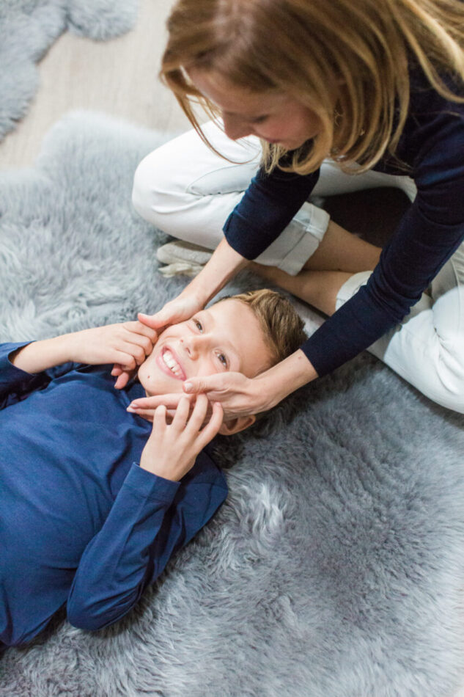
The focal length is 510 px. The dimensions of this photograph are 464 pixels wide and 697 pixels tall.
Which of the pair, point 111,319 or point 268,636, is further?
point 111,319

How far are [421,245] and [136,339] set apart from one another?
20.2 inches

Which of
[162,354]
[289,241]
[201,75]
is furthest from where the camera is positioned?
[289,241]

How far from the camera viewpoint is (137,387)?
39.6 inches

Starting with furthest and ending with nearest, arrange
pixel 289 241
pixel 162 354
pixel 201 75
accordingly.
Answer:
1. pixel 289 241
2. pixel 162 354
3. pixel 201 75

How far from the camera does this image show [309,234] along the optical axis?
3.73 ft

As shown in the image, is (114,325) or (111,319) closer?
(114,325)

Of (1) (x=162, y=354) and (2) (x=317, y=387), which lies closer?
(1) (x=162, y=354)

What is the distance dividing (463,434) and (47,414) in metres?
0.86

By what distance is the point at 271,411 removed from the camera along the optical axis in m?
1.12

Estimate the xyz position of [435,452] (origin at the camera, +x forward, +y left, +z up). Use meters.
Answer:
(1.08, -0.43, -0.22)

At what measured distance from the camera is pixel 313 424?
112 cm

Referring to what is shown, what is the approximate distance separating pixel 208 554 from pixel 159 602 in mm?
128

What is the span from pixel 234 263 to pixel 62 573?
66cm

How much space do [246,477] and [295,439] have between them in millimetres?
138

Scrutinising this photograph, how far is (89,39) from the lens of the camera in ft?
5.03

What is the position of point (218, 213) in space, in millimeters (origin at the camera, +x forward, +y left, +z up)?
(1141, 30, 303)

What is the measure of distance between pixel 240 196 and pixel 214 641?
92cm

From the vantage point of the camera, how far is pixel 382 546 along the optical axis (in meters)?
1.01

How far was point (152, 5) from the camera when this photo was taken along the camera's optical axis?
5.12ft

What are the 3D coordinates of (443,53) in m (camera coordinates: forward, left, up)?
(0.64, -0.26, 0.37)

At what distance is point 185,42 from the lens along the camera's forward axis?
0.58m

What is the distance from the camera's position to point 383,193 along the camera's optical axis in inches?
51.8
